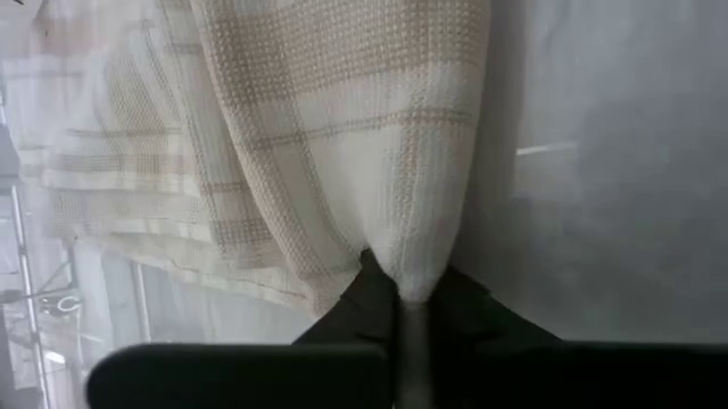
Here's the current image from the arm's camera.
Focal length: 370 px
3D dist the point at (638, 147) to the point at (373, 55) - 6.6 centimetres
3D dist the point at (703, 274) to the point at (543, 184) - 3.6 centimetres
3D dist the point at (447, 170) to the point at (391, 17) - 4.2 centimetres
the point at (373, 55) camera range - 9.9 centimetres
the point at (447, 170) camera range - 9.0 centimetres
camera range to the point at (526, 98) - 8.9 centimetres
camera depth of the point at (391, 17) - 9.3 centimetres
